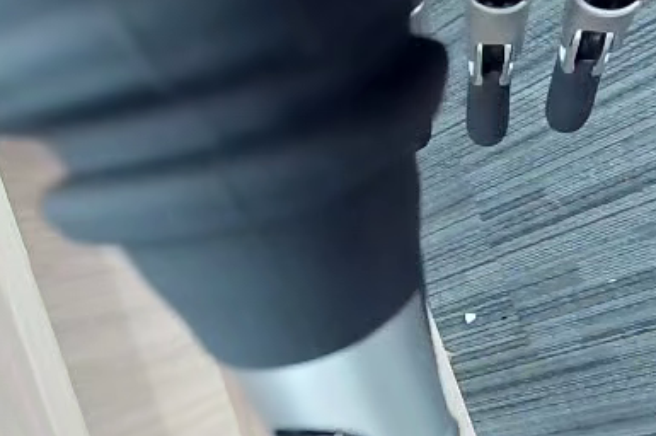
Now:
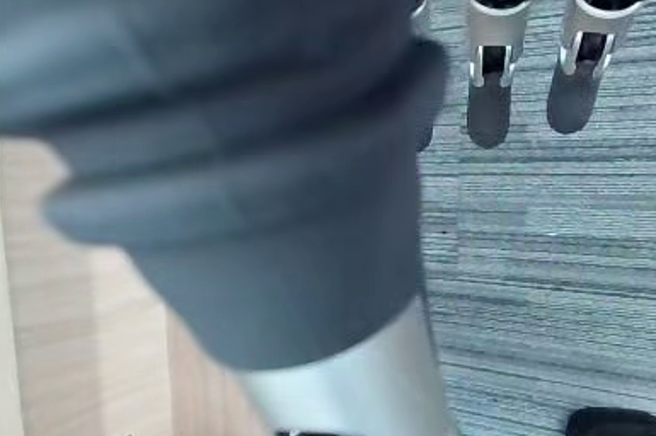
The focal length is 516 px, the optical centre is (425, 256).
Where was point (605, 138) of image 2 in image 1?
[624, 172]
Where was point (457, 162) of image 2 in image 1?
[490, 247]
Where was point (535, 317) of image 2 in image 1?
[631, 369]
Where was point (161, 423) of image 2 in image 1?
out of view
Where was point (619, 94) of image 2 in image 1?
[619, 128]
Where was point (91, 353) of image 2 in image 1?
out of view
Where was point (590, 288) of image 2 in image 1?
out of view
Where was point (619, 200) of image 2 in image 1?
out of view
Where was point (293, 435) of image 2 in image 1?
on the gripper
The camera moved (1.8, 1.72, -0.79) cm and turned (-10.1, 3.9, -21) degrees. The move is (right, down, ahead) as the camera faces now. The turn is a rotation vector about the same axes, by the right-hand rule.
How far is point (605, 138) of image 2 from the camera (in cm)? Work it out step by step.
Same point in image 1: (624, 172)
Lens distortion: small
With the camera's turn undone = (624, 172) rotated by (10.1, -3.9, 21) degrees = (624, 153)
Shift in x = 624 - 605 = 19 px
Pixels from centre = 624 - 425 = 199 px
Depth = (focal length * move right - pixels from centre * move ahead) / shift = (516 * 1.8 - 199 * (-0.79)) / 19 = (928.8 - (-157.21)) / 19 = 1086.01 / 19 = 57.2 cm
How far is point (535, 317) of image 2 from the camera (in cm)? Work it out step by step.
Same point in image 1: (631, 369)
Lens distortion: small
With the camera's turn undone = (631, 369) rotated by (10.1, -3.9, 21) degrees = (551, 333)
Shift in x = 551 - 535 = 16 px
Pixels from centre = 551 - 425 = 126 px
Depth = (focal length * move right - pixels from centre * move ahead) / shift = (516 * 1.8 - 126 * (-0.79)) / 16 = (928.8 - (-99.54)) / 16 = 1028.34 / 16 = 64.3 cm
